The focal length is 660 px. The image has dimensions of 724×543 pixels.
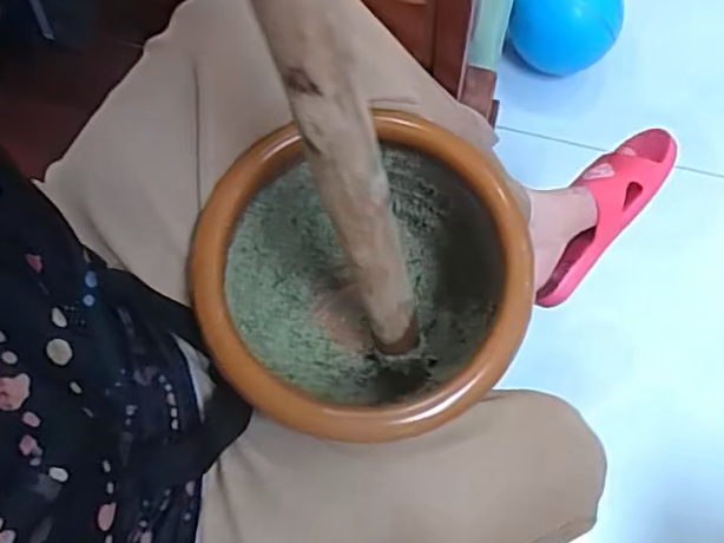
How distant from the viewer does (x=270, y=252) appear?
61.8cm

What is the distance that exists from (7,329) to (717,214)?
3.916ft

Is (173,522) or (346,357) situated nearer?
(173,522)

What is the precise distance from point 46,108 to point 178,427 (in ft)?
1.469

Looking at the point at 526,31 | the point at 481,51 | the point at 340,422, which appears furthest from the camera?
the point at 526,31

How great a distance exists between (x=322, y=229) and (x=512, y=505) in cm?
30.4

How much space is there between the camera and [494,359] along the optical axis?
47.7 centimetres

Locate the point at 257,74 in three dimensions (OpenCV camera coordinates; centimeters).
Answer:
(-7.9, -14.9, 50.1)

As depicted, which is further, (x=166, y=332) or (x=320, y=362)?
(x=320, y=362)

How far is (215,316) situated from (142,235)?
9.9 cm

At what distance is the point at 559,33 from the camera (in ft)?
3.533

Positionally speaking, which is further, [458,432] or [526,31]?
[526,31]

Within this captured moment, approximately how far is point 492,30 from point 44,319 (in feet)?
2.333

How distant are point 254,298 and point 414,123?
0.705ft

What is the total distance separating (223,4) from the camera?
1.586 ft

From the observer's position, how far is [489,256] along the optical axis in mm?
580

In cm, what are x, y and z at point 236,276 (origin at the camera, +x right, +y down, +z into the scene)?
(-10.8, 0.5, 57.0)

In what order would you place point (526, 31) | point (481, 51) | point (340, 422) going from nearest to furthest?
point (340, 422) < point (481, 51) < point (526, 31)

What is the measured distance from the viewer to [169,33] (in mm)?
497

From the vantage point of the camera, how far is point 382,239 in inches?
16.31

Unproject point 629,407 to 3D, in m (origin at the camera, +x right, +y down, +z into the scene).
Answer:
(0.417, 0.213, 1.031)

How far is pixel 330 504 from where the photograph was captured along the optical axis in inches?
17.88

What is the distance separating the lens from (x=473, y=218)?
57.2cm
